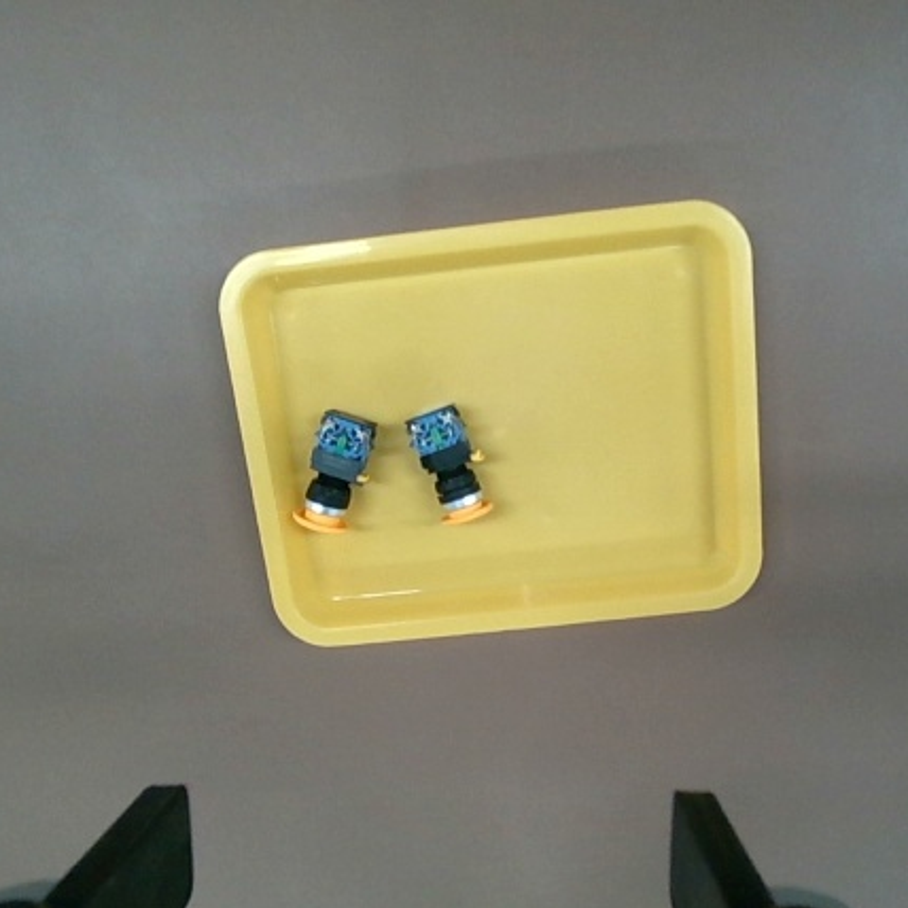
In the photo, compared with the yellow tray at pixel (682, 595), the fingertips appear lower.
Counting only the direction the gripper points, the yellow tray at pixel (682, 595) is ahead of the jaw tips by 39.1 centimeters.
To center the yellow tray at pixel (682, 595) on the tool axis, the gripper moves 14.1 centimeters to the right and 4.2 centimeters down.
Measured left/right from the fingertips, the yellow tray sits 14.1 centimeters to the right.
